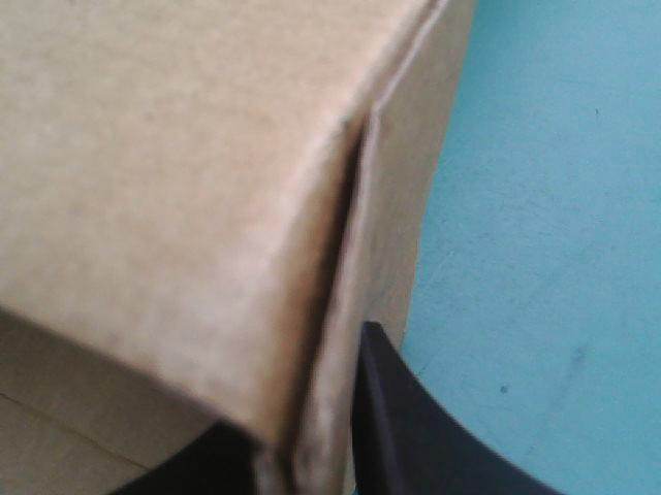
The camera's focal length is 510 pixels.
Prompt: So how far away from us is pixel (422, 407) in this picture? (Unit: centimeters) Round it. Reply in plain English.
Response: The distance from the camera to pixel (422, 407) is 8 cm.

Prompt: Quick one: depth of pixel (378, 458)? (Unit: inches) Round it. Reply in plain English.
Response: Looking through the camera, pixel (378, 458) is about 3 in away.

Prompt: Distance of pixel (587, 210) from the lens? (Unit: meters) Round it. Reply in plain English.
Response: The estimated depth of pixel (587, 210) from the camera is 0.26 m.

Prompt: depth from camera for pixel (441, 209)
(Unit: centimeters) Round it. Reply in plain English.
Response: Looking through the camera, pixel (441, 209) is about 27 cm away.

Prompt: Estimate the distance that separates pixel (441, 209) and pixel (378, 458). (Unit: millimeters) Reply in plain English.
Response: The segment joining pixel (441, 209) and pixel (378, 458) has a length of 206 mm.

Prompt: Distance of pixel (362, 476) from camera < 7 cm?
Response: No.

